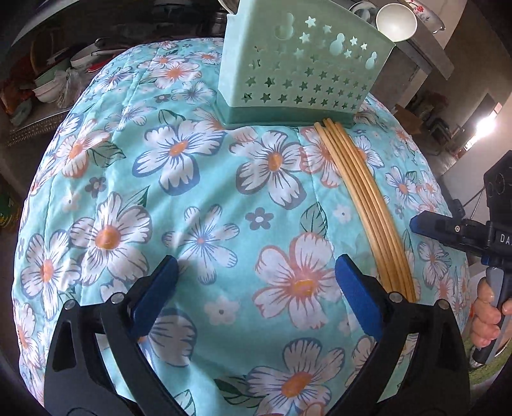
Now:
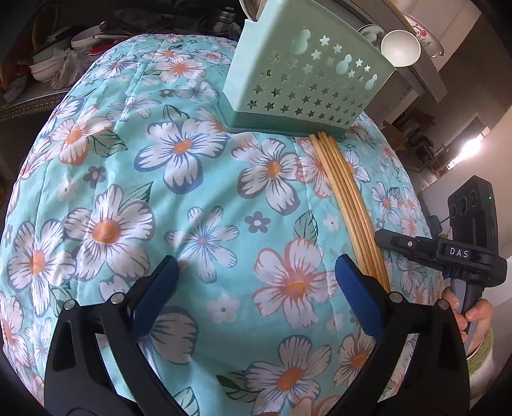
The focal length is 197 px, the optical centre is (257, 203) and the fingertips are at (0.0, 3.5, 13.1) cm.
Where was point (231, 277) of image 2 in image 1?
[231, 277]
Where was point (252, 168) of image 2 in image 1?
[251, 162]
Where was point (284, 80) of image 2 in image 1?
[276, 68]
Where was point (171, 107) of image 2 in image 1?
[166, 111]
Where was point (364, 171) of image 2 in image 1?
[376, 156]
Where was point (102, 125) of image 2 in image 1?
[100, 137]
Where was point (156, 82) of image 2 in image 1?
[152, 89]
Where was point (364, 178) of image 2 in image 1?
[377, 163]
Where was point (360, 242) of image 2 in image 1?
[376, 233]
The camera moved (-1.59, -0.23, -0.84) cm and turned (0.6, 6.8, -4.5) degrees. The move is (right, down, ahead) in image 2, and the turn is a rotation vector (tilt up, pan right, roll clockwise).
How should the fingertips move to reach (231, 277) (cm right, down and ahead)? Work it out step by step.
Same point in image 1: (231, 277)
Lens distortion: small
With the camera's turn undone = (231, 277) rotated by (-0.6, -6.8, 4.5) degrees = (201, 278)
Parallax in x = 201 - 231 = -30 px
Pixels from centre = 201 - 257 = -56 px
Depth = (focal length × move right - pixels from centre × move ahead) / parallax = (197 × (-1.59) - (-56) × (-0.84)) / (-30) = (-313.23 - 47.04) / (-30) = -360.27 / (-30) = 12.0 cm
Right of the camera ≈ -1.7 cm
Down from the camera ≈ 4.8 cm
From the fingertips = (right, down, depth) - fingertips = (-1.7, 4.8, 12.0) - (0.0, 3.5, 13.1) = (-1.7, 1.3, -1.1) cm
Would closing now pinch that exact spot? yes
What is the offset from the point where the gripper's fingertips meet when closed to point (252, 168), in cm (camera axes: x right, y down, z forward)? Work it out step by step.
Same point in image 1: (251, 162)
Lens distortion: small
With the camera's turn undone = (251, 162) rotated by (-0.6, -6.8, 4.5) degrees = (231, 162)
Parallax in x = 231 - 252 = -21 px
Pixels from centre = 231 - 257 = -26 px
Depth = (focal length × move right - pixels from centre × move ahead) / parallax = (197 × (-1.59) - (-26) × (-0.84)) / (-21) = (-313.23 - 21.84) / (-21) = -335.07 / (-21) = 16.0 cm
Right of the camera = (x - centre x) × depth / focal length = (252 - 257) × 16.0 / 197 = -0.4 cm
Down from the camera = (y - centre y) × depth / focal length = (168 - 203) × 16.0 / 197 = -2.8 cm
From the fingertips = (right, down, depth) - fingertips = (-0.4, -2.8, 16.0) - (0.0, 3.5, 13.1) = (-0.4, -6.3, 2.9) cm
Would closing now pinch that exact spot? no
